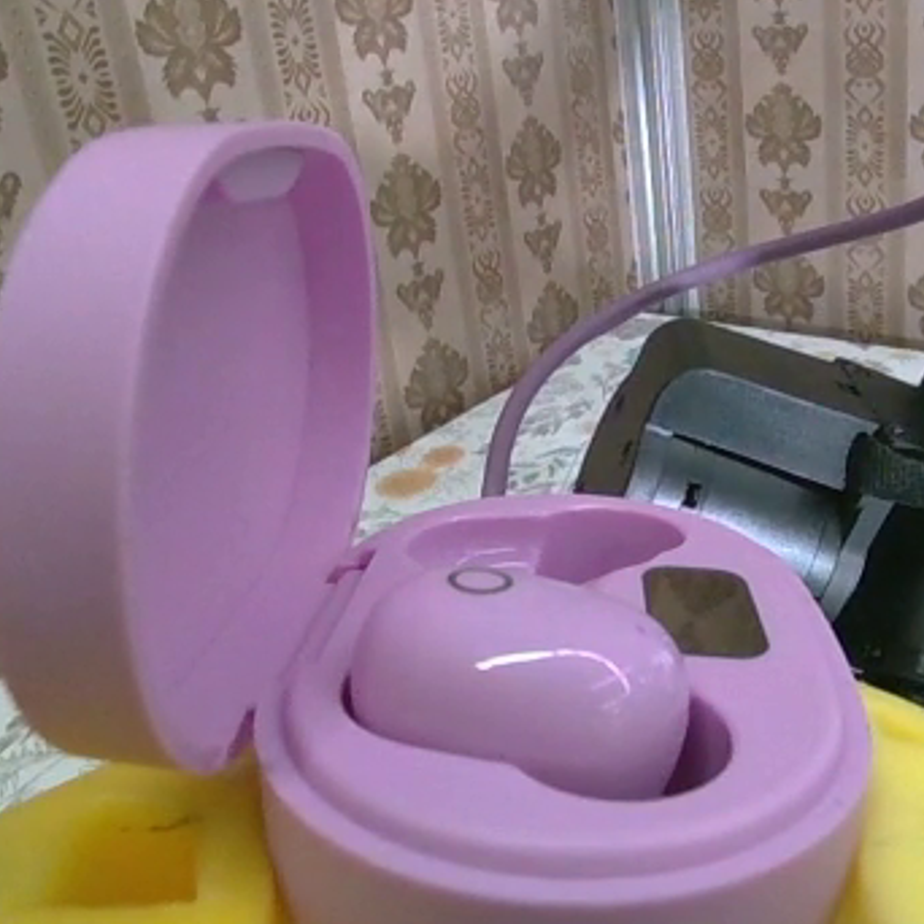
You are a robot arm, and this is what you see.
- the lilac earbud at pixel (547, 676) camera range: 6.0 centimetres
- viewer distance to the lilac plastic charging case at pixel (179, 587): 6.6 centimetres
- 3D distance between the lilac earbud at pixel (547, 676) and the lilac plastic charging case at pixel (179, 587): 2.4 centimetres
